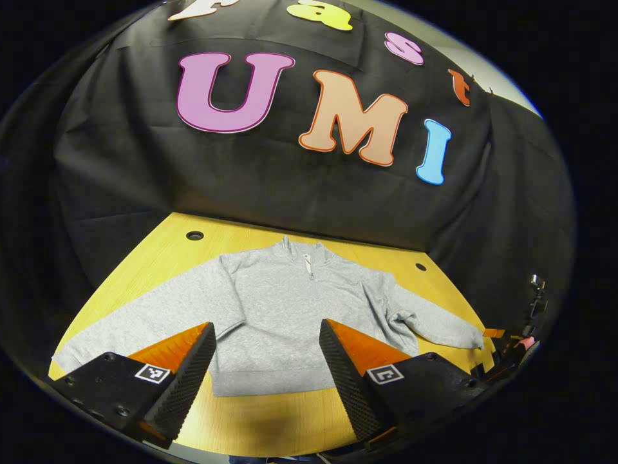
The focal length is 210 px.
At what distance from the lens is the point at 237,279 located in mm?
413

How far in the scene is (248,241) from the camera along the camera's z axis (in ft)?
1.863

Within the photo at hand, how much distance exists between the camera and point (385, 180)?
24.06 inches

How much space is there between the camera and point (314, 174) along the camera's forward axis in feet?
1.897

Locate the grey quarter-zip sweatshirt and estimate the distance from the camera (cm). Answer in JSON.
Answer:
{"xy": [282, 309], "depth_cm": 37.3}

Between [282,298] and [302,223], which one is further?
[302,223]

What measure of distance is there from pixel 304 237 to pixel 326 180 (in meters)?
0.219

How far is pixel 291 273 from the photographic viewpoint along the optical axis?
47.7 centimetres

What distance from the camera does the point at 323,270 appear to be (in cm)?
51.2

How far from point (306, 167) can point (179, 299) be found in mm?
496

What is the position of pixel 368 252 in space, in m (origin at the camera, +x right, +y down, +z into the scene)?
(0.207, 0.077, 0.687)

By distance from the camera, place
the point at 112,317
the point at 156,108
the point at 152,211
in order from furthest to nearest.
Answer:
the point at 152,211 → the point at 156,108 → the point at 112,317

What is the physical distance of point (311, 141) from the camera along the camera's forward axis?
1.702ft

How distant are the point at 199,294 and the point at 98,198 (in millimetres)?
523

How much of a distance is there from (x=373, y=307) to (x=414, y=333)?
0.446 feet

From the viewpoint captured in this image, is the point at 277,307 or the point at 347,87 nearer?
the point at 277,307

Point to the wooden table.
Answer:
(270, 419)

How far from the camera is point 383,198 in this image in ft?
2.117

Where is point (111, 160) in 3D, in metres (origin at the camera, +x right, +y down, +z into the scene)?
(-0.591, -0.268, 0.373)
